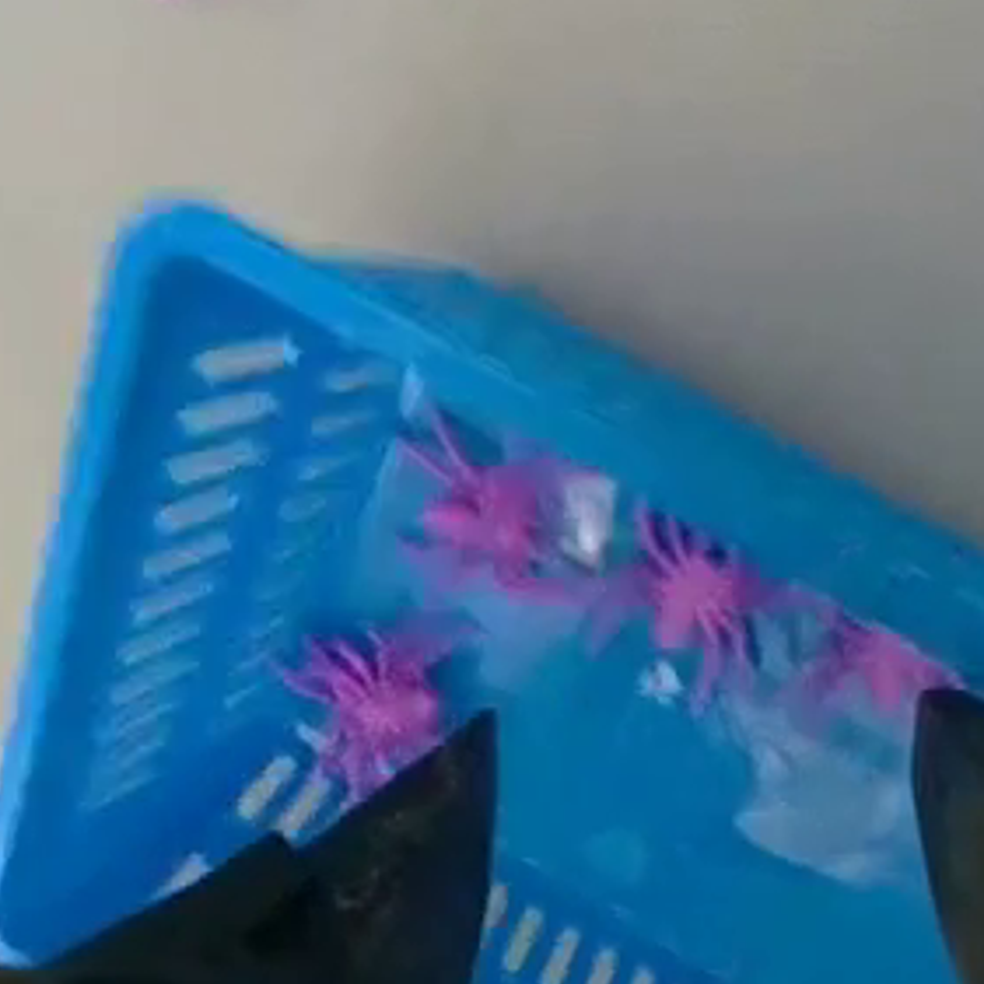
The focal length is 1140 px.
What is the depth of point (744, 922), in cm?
19.5
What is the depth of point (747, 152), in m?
0.147
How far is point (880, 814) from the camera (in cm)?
17.8
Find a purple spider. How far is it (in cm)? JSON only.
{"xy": [698, 590], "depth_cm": 17.1}
